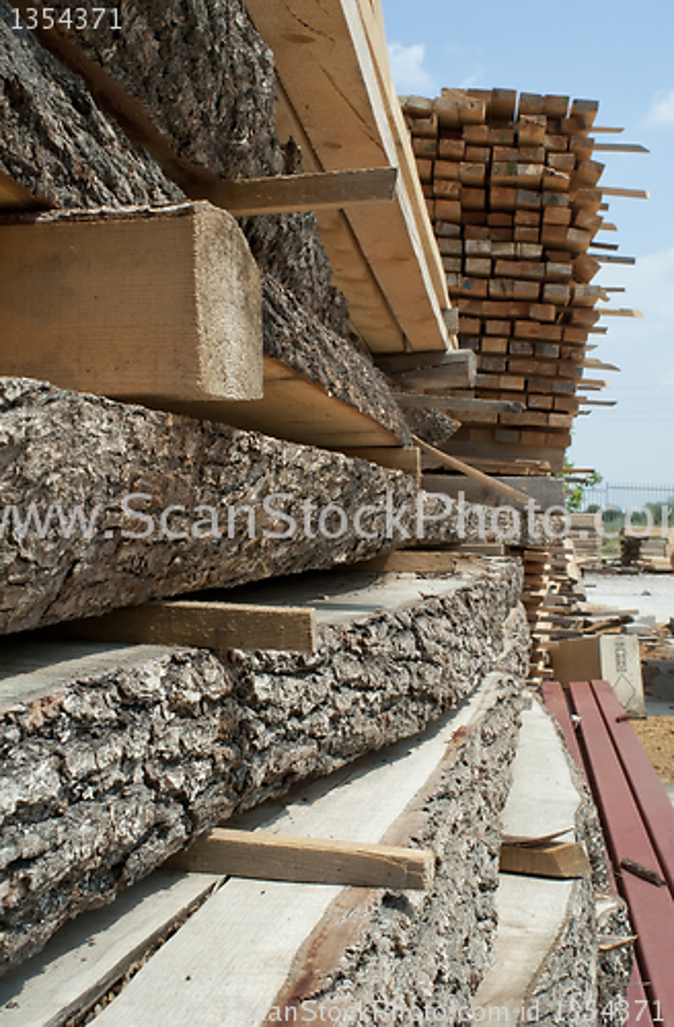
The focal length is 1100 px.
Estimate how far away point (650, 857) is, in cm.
261.8
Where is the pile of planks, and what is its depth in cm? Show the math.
Position in the image: (518, 253)
Opposite edges: (502, 93), (551, 467)
Size in pixels = sqrt((551 - 502)**2 + (467 - 93)**2) = 377 px
True size ~ 130.0 cm
Depth = focal length * true size / size in pixels = 1100 * 130.0 / 377 = 379.3 cm
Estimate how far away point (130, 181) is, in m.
1.323
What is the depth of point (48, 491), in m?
1.120
